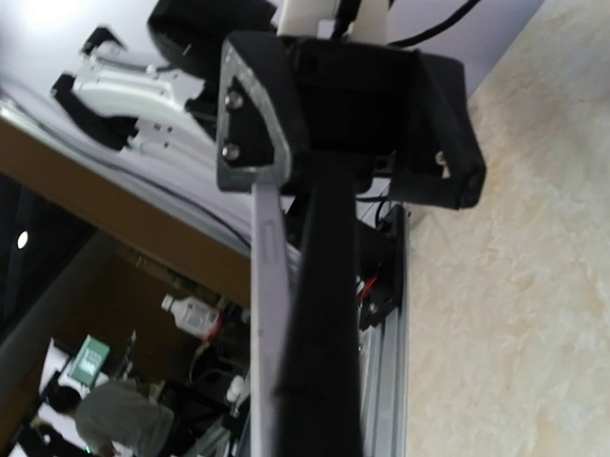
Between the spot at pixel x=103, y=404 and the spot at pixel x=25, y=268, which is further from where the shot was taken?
The farther one is the spot at pixel x=25, y=268.
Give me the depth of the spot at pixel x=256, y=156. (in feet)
I'd estimate 0.6 feet.
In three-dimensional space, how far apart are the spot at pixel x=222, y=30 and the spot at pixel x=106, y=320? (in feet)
My estimate is 17.9 feet.
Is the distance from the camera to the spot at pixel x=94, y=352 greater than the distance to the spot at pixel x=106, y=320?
No
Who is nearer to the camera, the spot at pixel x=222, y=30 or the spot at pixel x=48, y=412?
The spot at pixel x=222, y=30 is in front.
